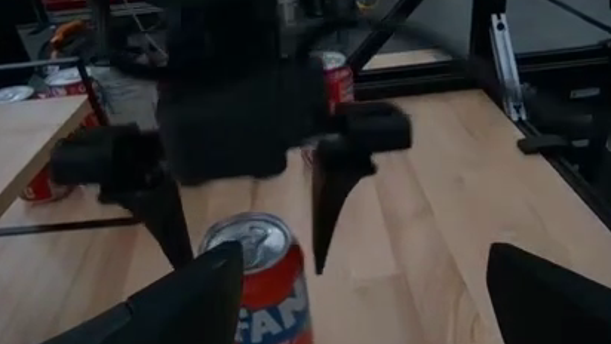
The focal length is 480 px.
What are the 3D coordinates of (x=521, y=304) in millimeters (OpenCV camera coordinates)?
(41, 25, 90)

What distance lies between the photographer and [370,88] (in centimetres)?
70.1

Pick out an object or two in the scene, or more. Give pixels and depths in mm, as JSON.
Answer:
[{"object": "can", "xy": [260, 306], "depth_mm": 264}]

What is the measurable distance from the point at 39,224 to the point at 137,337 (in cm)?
53.6

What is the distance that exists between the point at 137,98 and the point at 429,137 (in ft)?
1.126

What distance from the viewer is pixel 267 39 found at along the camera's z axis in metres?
0.215

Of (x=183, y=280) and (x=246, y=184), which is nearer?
(x=183, y=280)

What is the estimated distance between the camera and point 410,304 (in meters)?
0.377

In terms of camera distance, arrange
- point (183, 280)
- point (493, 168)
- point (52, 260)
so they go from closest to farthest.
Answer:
point (183, 280), point (52, 260), point (493, 168)

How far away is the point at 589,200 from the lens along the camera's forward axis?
1.505ft

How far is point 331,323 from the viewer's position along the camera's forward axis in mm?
371

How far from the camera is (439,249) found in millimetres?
426

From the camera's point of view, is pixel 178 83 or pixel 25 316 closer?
pixel 178 83

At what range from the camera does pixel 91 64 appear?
0.467 metres

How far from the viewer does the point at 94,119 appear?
1.614 feet

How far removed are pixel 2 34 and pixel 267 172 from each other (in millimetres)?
3301

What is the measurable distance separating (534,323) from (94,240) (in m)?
0.483

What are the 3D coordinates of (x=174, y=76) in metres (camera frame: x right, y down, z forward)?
(-0.053, -0.039, 0.199)
